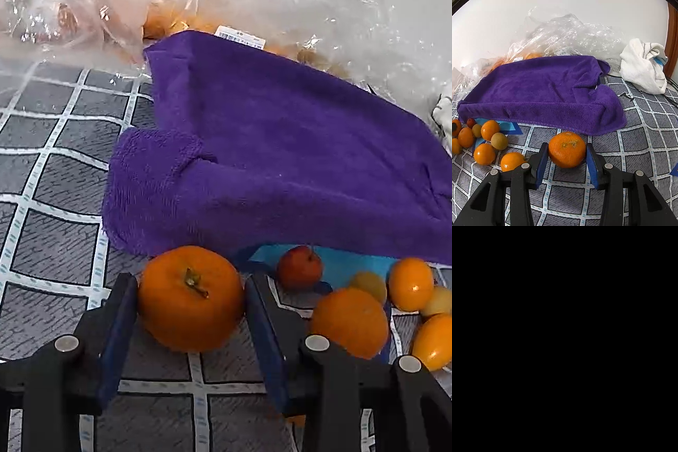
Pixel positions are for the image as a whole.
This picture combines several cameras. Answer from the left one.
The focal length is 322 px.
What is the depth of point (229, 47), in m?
0.291
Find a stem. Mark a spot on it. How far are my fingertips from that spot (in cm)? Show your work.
Where the fingertips would meet: pixel (191, 284), depth ≈ 13.1 cm
Stem: pixel (192, 280), depth ≈ 10.4 cm
Ahead = object depth - fingertip depth = 10.4 - 13.1 = -2.7 cm
Right of the fingertips ≈ 0.0 cm
Down from the fingertips ≈ -0.8 cm
Total distance = √(ahead² + right² + down²) = √((-2.7)² + 0.0² + (-0.8)²) = 2.8 cm
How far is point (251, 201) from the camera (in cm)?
14.9
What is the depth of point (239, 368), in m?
0.122
